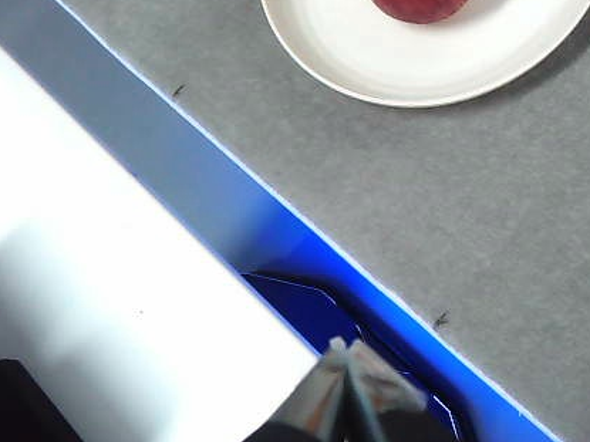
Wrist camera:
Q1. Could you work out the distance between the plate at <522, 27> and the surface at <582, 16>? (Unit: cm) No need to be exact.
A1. Between the plate at <522, 27> and the surface at <582, 16>, the distance is 4cm.

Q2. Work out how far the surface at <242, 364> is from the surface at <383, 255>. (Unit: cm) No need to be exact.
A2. Measured point to point, the surface at <242, 364> and the surface at <383, 255> are 10cm apart.

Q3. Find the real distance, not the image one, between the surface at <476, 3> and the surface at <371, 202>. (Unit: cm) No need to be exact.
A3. A string stretched from the surface at <476, 3> to the surface at <371, 202> would measure 13cm.

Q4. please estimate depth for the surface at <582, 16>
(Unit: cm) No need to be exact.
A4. The camera depth at the surface at <582, 16> is 33cm.

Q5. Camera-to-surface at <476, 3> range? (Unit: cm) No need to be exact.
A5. Relative to the camera, the surface at <476, 3> sits at a depth of 37cm.

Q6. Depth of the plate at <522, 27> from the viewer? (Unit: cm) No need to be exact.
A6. The plate at <522, 27> lies at roughly 35cm from the camera.

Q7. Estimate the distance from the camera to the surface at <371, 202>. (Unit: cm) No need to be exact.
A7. The image puts the surface at <371, 202> at a depth of 36cm.

